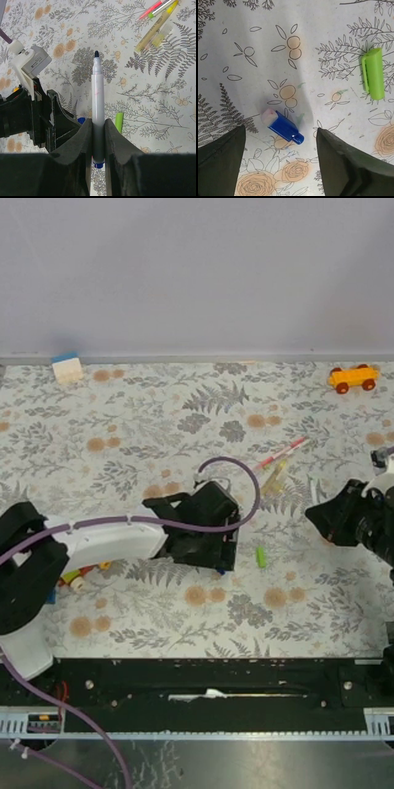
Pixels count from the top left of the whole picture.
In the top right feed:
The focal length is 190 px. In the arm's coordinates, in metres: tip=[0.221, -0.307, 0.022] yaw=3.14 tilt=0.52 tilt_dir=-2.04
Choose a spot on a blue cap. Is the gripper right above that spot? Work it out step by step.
Blue cap: at (282, 126)
Going straight down, the gripper lands at: (279, 133)
Offset right in the picture ≈ 0.003 m
Offset up in the picture ≈ 0.006 m
Picture right, in the arm's axes = (cos(yaw), sin(yaw)) = (cos(3.14), sin(3.14)) = (-1.000, 0.002)
Picture up, in the arm's axes = (-sin(yaw), cos(yaw)) = (-0.002, -1.000)
Move = offset right · picture right + offset up · picture up = 0.003 · (-1.000, 0.002) + 0.006 · (-0.002, -1.000) = (-0.003, -0.006) m
Goal = tip + move = (0.221, -0.307) + (-0.003, -0.006) = (0.218, -0.313) m
Length of the move = √((-0.003)² + (-0.006)²) = 0.007 m
Lined up (within 0.02 m)? 0.007 < 0.02, so yes
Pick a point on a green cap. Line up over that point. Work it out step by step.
Green cap: at (373, 73)
Going straight down, the gripper lands at: (279, 133)
Offset right in the picture ≈ 0.076 m
Offset up in the picture ≈ 0.043 m
Picture right, in the arm's axes = (cos(yaw), sin(yaw)) = (cos(3.14), sin(3.14)) = (-1.000, 0.002)
Picture up, in the arm's axes = (-sin(yaw), cos(yaw)) = (-0.002, -1.000)
Move = offset right · picture right + offset up · picture up = 0.076 · (-1.000, 0.002) + 0.043 · (-0.002, -1.000) = (-0.076, -0.043) m
Goal = tip + move = (0.221, -0.307) + (-0.076, -0.043) = (0.145, -0.350) m
Length of the move = √((-0.076)² + (-0.043)²) = 0.087 m
Lined up already (within 0.02 m)? 0.087 ≥ 0.02, so no
